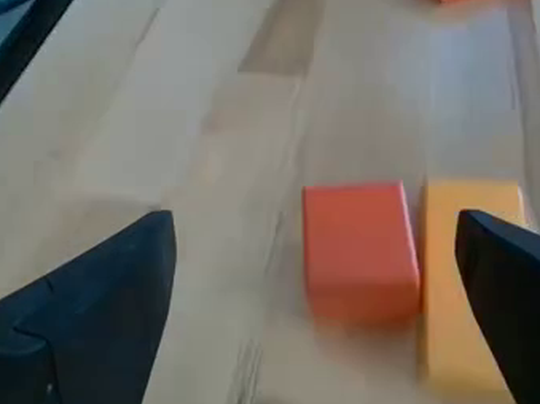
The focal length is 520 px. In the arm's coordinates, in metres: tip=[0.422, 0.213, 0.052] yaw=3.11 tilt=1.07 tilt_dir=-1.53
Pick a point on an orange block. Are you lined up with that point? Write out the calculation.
Orange block: at (363, 285)
Going straight down, the gripper lands at: (328, 295)
Gap right in the image ≈ 0.009 m
Gap up in the image ≈ 0.001 m
Image right, in the arm's axes = (cos(yaw), sin(yaw)) = (cos(3.11), sin(3.11)) = (-1.000, 0.032)
Image up, in the arm's axes = (-sin(yaw), cos(yaw)) = (-0.032, -1.000)
Move = gap right × image right + gap up × image up = 0.009 × (-1.000, 0.032) + 0.001 × (-0.032, -1.000) = (-0.009, -0.001) m
New position = tip + move = (0.422, 0.213) + (-0.009, -0.001) = (0.413, 0.212) m
Length of the move = √((-0.009)² + (-0.001)²) = 0.009 m
Lined up (within 0.02 m)? 0.009 < 0.02, so yes
